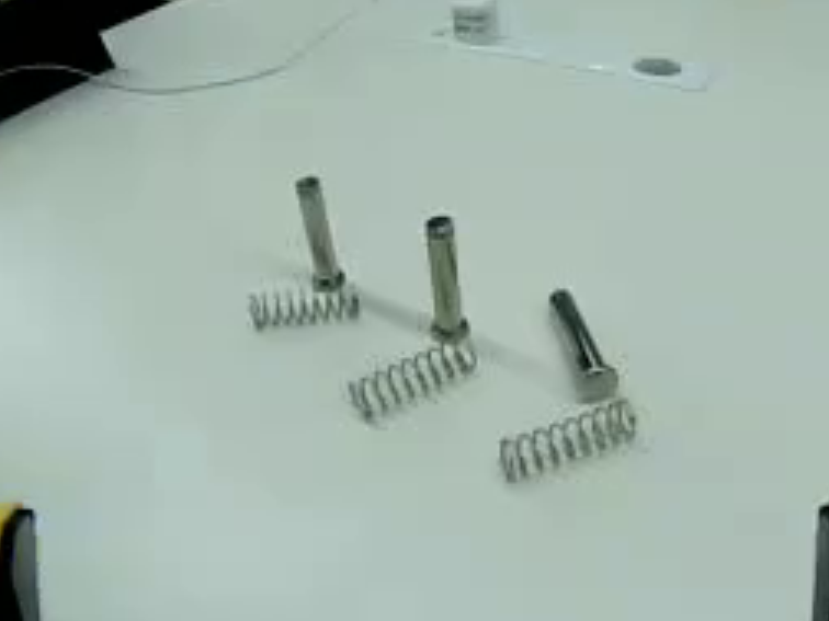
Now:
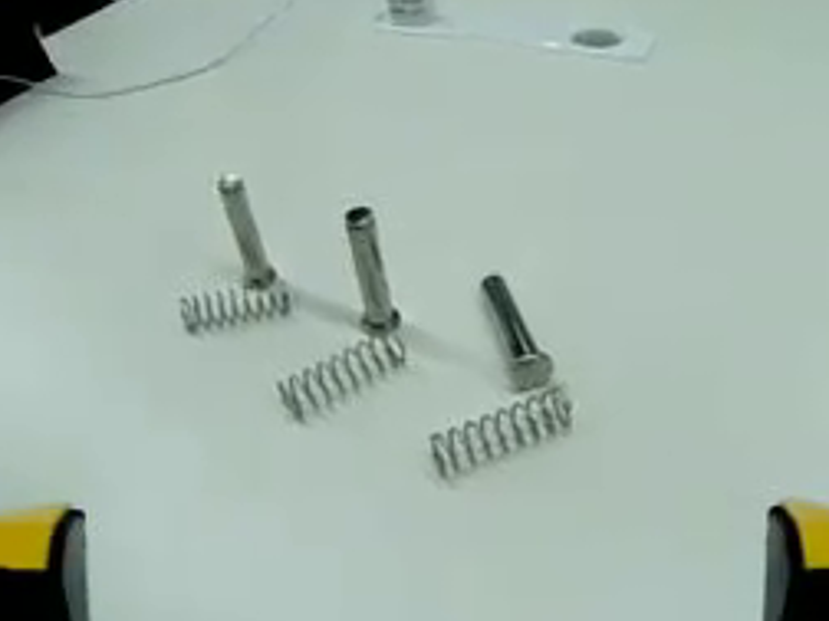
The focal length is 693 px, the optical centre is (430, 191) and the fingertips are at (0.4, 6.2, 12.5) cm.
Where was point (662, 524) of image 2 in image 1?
[719, 534]
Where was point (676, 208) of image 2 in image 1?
[734, 233]
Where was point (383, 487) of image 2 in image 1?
[446, 492]
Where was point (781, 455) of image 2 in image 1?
out of view
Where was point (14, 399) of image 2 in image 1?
[73, 386]
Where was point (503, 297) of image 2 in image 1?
[570, 311]
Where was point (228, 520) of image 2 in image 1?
[290, 517]
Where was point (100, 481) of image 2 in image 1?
[149, 475]
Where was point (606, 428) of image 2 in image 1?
[672, 442]
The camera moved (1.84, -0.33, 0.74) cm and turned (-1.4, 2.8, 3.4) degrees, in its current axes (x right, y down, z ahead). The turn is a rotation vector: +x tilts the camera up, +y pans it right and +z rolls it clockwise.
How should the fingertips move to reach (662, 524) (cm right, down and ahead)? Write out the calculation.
Same point in image 1: (719, 534)
Lens distortion: too large to triangulate
Depth: about 19.9 cm
Right of the camera: about 7.6 cm
Down from the camera: about 10.9 cm
From the fingertips = (right, down, depth) - fingertips = (7.6, 10.9, 19.9) - (0.4, 6.2, 12.5) = (7.2, 4.7, 7.4) cm
Between the fingers? no
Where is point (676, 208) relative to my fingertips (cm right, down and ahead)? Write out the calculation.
Same point in image 1: (734, 233)
Lens distortion: too large to triangulate
Depth: about 34.1 cm
Right of the camera: about 12.6 cm
Down from the camera: about 0.9 cm
From the fingertips = (right, down, depth) - fingertips = (12.6, 0.9, 34.1) - (0.4, 6.2, 12.5) = (12.2, -5.3, 21.6) cm
Between the fingers? no
